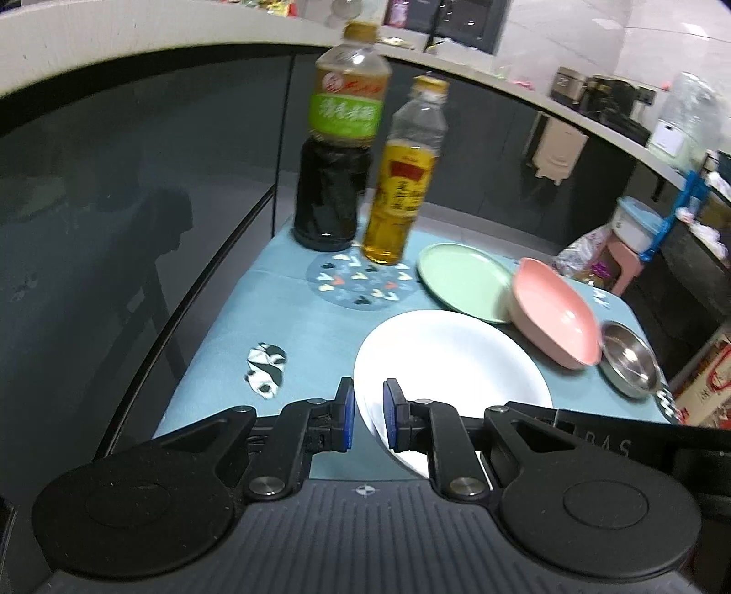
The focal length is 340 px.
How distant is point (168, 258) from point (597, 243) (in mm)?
1345

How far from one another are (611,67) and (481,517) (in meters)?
2.29

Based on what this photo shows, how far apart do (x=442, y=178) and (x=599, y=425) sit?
1.41 m

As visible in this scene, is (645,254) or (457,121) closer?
(645,254)

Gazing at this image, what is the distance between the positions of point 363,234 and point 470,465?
0.33 meters

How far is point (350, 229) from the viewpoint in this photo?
0.37 meters

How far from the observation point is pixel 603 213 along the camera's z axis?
1.32 meters

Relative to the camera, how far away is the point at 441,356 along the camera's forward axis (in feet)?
0.61

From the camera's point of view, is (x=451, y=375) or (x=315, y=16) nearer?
(x=451, y=375)

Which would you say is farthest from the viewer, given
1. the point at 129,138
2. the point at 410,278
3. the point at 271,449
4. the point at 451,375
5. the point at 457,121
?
the point at 457,121

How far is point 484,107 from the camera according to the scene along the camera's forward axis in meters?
1.14

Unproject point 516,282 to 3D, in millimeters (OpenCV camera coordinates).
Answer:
(170, -27, 359)

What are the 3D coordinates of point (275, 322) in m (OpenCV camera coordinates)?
(-0.077, 0.014, 0.289)

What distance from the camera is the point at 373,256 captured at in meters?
0.38

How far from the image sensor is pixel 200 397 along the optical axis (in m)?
0.22

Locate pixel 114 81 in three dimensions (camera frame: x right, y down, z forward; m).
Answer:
(-0.180, -0.162, 0.155)

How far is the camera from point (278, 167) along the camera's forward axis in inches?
25.44

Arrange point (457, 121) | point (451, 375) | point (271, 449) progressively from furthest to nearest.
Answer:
point (457, 121)
point (451, 375)
point (271, 449)

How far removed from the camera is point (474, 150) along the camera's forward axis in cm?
126.6

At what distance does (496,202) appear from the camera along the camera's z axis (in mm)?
1408

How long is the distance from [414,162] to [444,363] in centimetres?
20.3

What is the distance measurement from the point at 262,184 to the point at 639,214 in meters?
1.10
